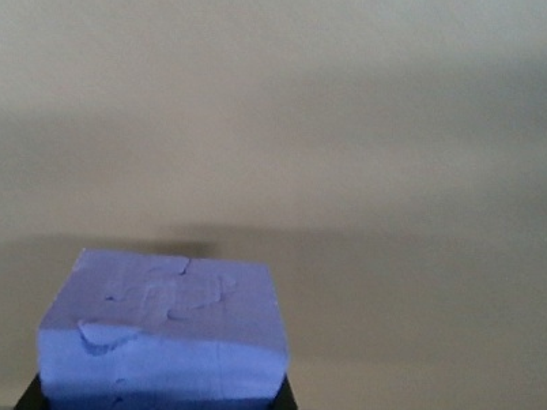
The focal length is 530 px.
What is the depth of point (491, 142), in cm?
21.0
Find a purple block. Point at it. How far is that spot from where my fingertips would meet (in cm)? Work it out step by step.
Where the fingertips would meet: at (164, 398), depth ~ 16.4 cm
Purple block: at (163, 349), depth ~ 12.5 cm
Ahead = object depth - fingertip depth = 12.5 - 16.4 = -3.9 cm
Right of the fingertips ~ 0.2 cm
Down from the fingertips ~ -2.7 cm
Straight-line distance = sqrt(ahead**2 + right**2 + down**2) = sqrt((-3.9)**2 + 0.2**2 + (-2.7)**2) = 4.7 cm
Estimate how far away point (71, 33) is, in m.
0.200
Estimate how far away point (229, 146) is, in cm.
21.2
